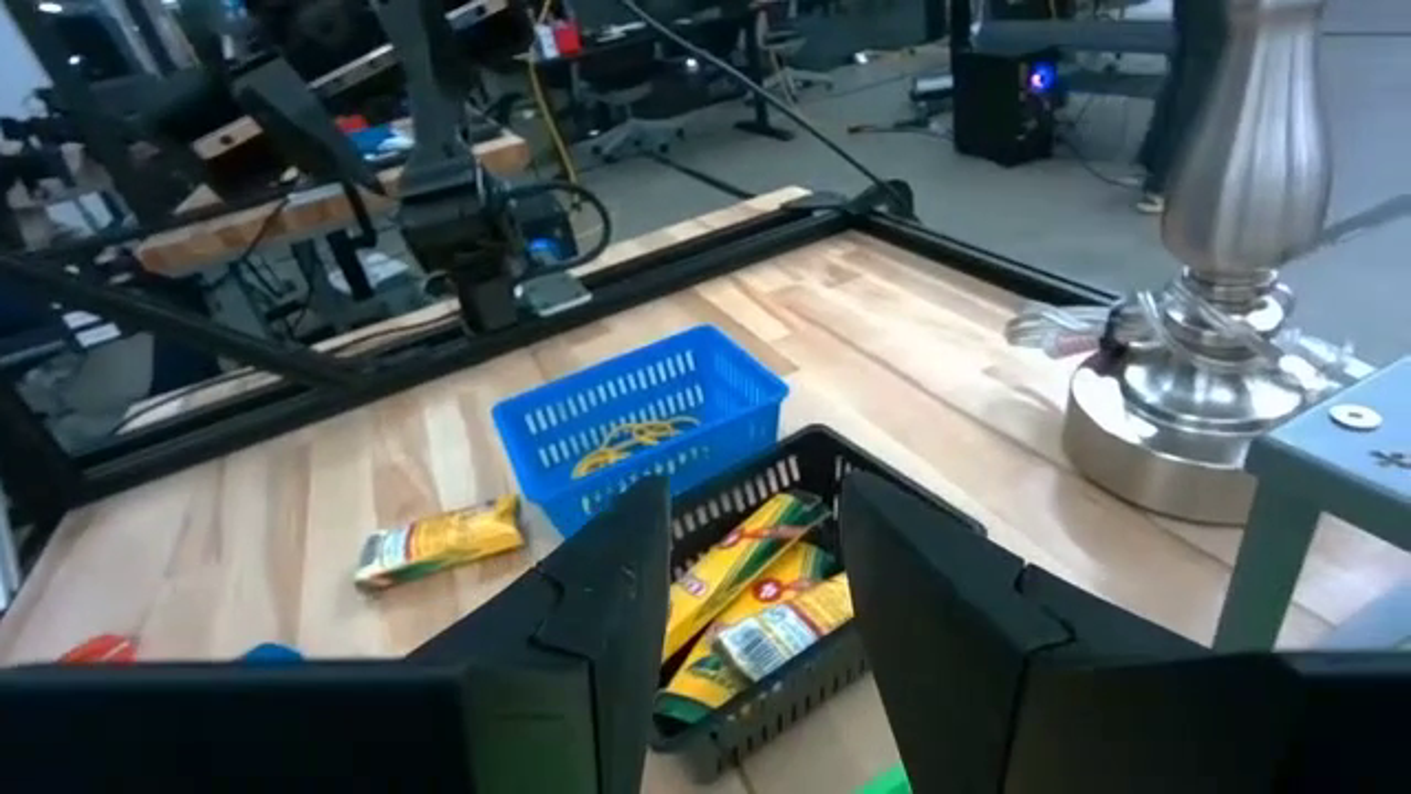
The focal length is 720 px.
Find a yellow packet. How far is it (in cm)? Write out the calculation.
Location: (472, 532)
Edges: (359, 567), (516, 520)
Apparent span = √((516 - 359)² + (567 - 520)²) = 164 px
True span ≈ 9.0 cm
Depth = focal length × true span / apparent span = 720 × 9.0 / 164 = 39.5 cm
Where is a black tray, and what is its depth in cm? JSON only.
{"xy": [810, 459], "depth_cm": 36.8}
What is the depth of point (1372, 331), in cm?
178.8
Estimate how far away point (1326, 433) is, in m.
0.18
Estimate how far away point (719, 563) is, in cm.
32.3
